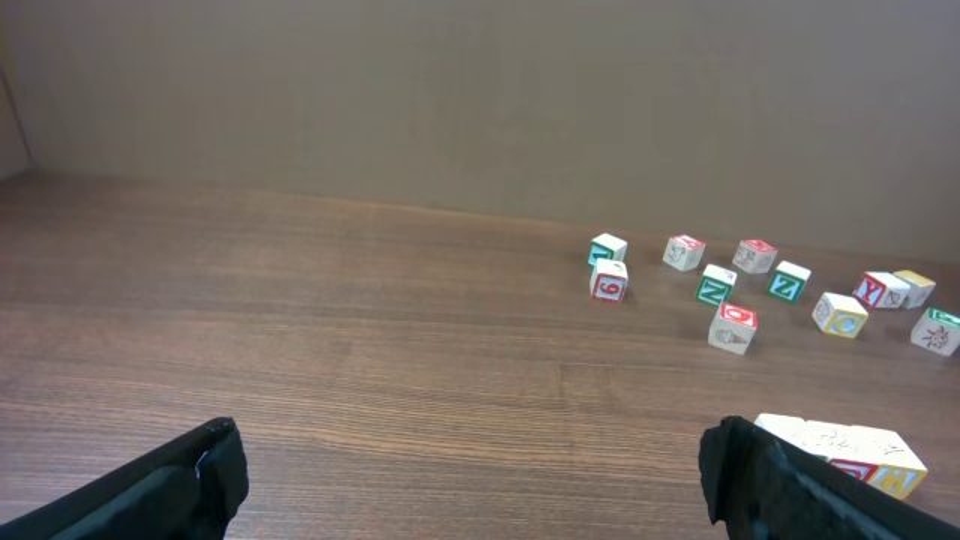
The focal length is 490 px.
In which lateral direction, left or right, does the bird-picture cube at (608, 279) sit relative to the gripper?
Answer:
Hmm, right.
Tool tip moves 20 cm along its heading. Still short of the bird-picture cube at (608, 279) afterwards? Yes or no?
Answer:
yes
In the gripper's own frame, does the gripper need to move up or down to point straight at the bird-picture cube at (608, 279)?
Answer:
The gripper should go down.
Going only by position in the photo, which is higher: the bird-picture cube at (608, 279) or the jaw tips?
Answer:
The bird-picture cube at (608, 279) is higher in the photo.
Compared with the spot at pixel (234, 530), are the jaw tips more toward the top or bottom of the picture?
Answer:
The jaw tips are closer to the top edge than the spot at pixel (234, 530).
